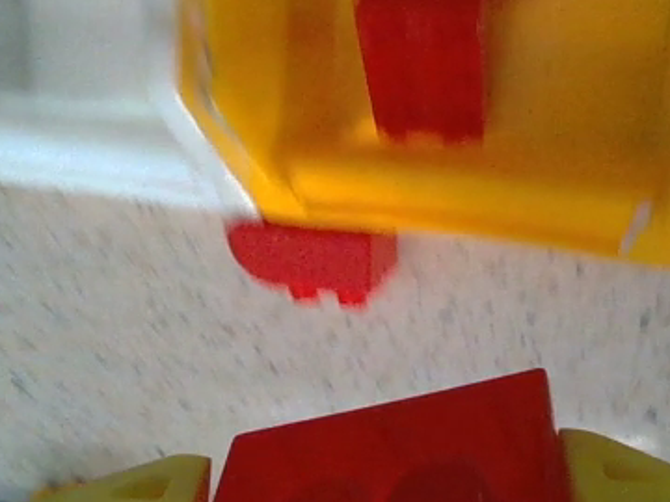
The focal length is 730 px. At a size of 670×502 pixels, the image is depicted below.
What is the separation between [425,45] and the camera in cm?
18.2

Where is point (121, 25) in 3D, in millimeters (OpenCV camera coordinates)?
(-74, -79, 253)

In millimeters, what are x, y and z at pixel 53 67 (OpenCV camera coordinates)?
(-103, -67, 267)

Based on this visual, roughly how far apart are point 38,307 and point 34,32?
0.112m

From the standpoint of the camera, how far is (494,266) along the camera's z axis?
0.235 meters

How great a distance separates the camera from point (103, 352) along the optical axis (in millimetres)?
301

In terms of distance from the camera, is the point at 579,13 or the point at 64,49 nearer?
the point at 579,13

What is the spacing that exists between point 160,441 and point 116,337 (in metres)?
0.047

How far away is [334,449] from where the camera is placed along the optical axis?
0.084 m

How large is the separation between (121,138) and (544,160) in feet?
0.407

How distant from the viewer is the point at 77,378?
31.0cm

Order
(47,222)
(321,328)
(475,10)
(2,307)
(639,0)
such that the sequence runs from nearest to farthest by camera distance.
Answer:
1. (475,10)
2. (639,0)
3. (321,328)
4. (47,222)
5. (2,307)

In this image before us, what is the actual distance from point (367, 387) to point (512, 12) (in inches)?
5.40

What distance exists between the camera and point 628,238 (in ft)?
0.594

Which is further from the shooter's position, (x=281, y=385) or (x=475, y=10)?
(x=281, y=385)

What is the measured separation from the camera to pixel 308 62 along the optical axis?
0.684 ft

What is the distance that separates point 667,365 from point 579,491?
169mm

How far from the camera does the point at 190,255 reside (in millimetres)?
274

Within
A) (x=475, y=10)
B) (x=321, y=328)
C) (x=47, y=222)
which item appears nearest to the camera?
(x=475, y=10)

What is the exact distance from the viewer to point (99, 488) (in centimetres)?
8.0

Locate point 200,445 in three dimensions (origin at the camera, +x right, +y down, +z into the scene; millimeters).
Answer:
(-54, 77, 297)

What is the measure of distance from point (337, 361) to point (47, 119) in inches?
5.00
